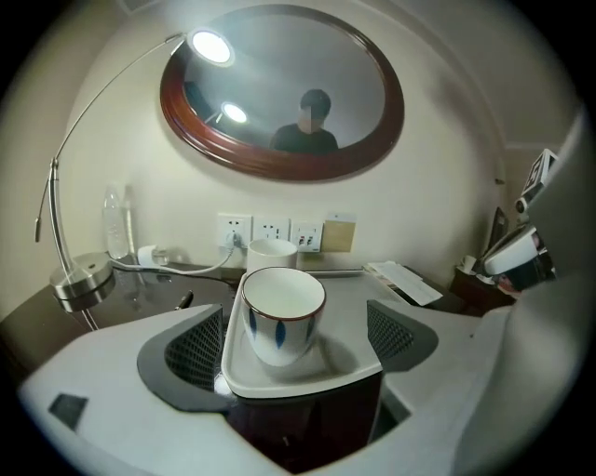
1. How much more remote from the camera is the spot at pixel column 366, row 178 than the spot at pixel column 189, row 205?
about 7.2 centimeters
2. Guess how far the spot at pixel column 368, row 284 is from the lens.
about 31.7 centimeters
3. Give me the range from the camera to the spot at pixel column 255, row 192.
about 33.8 centimeters
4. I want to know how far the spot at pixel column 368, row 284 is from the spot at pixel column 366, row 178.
about 30.7 centimeters
